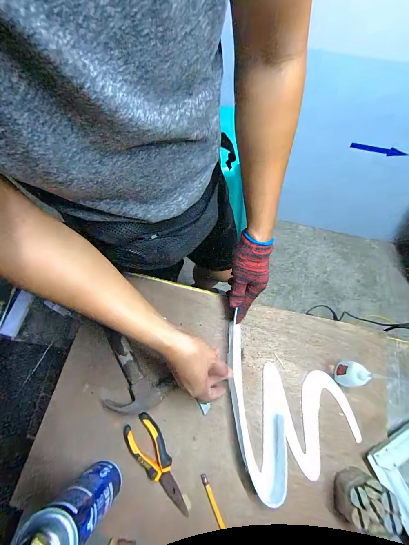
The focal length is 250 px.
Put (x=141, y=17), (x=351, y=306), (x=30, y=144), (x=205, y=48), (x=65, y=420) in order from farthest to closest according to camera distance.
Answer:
(x=351, y=306), (x=65, y=420), (x=205, y=48), (x=30, y=144), (x=141, y=17)

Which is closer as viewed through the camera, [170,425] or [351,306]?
[170,425]

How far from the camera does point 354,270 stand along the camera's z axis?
4.608 feet

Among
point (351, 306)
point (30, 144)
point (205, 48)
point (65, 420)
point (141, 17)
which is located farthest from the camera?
point (351, 306)

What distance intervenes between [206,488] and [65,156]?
1.689ft

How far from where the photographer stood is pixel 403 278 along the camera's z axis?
134.9cm

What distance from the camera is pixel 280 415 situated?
44.0cm

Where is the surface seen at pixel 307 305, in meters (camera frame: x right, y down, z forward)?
(0.539, 0.173, 1.302)

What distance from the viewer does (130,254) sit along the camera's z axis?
1.368ft

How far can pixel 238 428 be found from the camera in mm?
439

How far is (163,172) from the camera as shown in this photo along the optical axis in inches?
12.58

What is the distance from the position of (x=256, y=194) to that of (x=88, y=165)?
242 mm

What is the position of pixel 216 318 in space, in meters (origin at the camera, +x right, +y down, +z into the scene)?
(0.025, 0.094, 0.509)

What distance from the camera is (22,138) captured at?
0.664 ft

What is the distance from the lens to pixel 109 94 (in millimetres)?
199

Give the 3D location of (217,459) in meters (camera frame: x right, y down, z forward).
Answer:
(0.022, 0.321, 0.429)

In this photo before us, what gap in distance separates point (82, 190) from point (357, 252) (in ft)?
5.226

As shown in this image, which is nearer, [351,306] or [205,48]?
[205,48]

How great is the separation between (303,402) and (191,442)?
0.215m

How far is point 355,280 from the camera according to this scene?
4.450ft

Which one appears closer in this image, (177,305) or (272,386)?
(272,386)

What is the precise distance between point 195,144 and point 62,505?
1.523 feet

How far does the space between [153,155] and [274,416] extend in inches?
18.09
